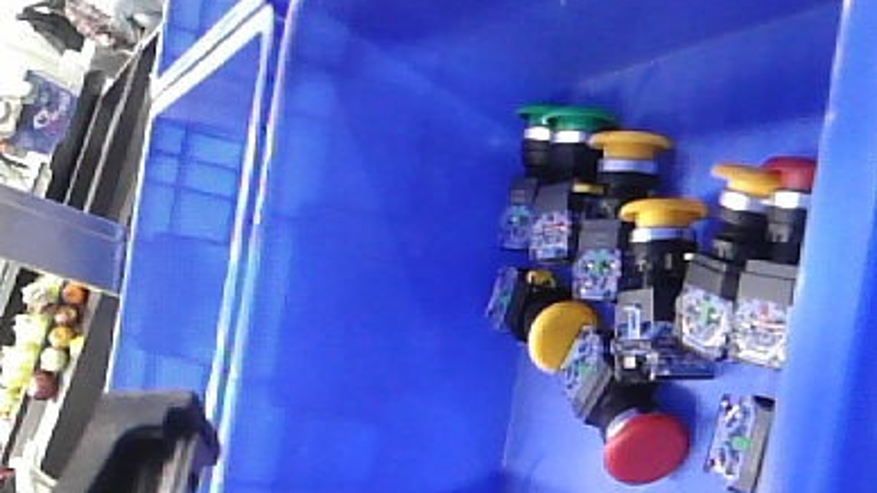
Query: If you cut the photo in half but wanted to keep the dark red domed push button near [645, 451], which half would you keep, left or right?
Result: right
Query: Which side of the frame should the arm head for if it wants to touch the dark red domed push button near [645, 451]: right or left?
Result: right
